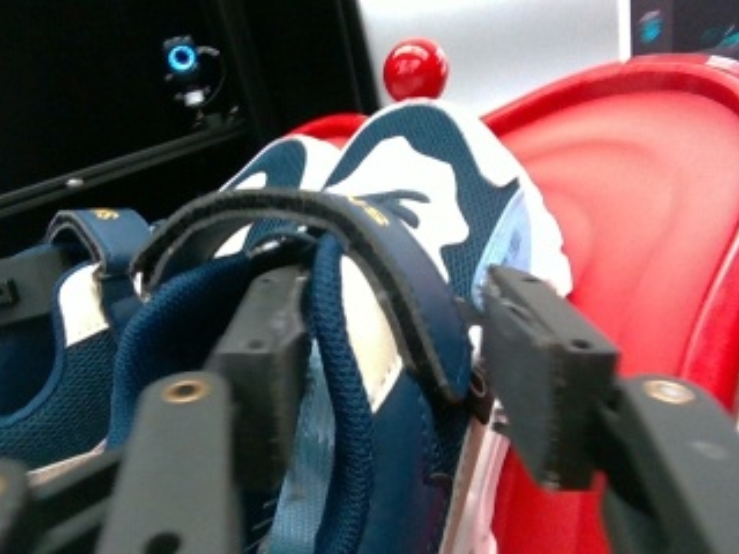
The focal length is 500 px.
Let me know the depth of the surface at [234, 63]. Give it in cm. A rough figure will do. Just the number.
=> 125
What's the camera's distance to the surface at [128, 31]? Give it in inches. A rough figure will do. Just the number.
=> 42
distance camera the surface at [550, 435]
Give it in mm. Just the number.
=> 76
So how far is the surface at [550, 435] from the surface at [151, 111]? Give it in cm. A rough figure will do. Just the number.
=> 125
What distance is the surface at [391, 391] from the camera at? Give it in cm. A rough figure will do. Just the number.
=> 9
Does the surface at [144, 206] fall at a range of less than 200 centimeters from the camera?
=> yes
